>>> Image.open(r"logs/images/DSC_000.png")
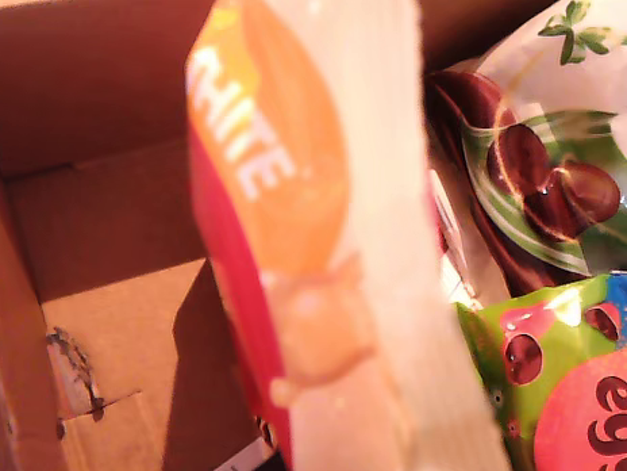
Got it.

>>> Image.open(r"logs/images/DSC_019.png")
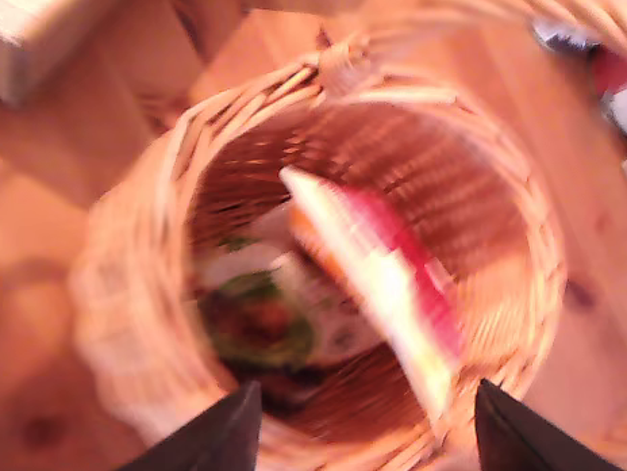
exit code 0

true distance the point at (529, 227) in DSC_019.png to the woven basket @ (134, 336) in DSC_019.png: 199 mm
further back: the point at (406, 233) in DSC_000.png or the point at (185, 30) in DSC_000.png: the point at (185, 30) in DSC_000.png
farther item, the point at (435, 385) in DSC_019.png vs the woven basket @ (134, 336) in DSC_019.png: the point at (435, 385) in DSC_019.png
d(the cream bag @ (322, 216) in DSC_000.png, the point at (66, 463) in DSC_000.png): 136 mm
